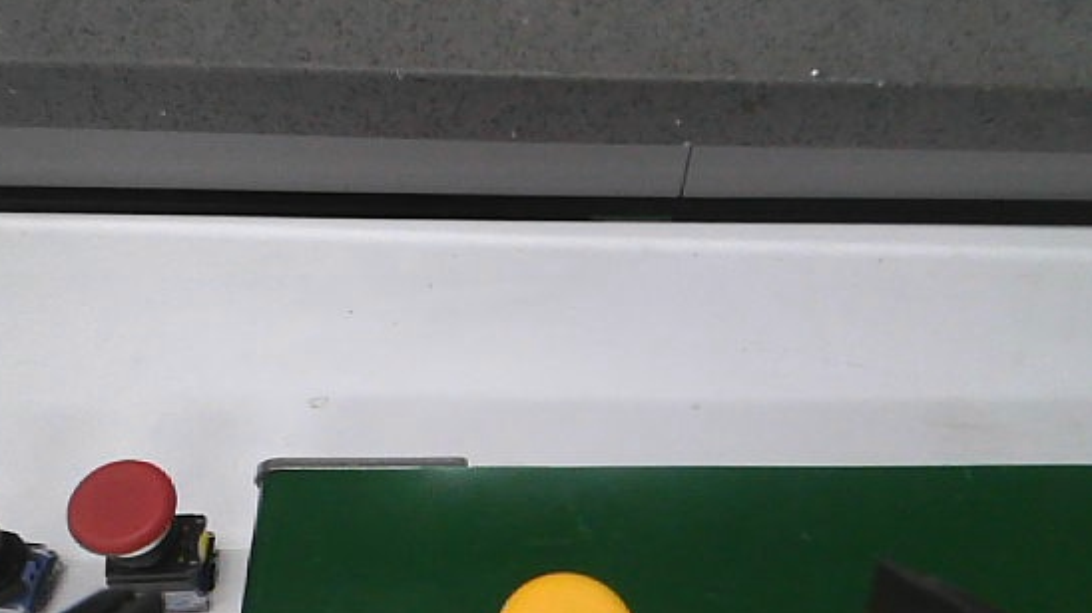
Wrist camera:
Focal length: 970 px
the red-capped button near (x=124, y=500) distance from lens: 35.4 cm
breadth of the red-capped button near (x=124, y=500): 3.7 cm
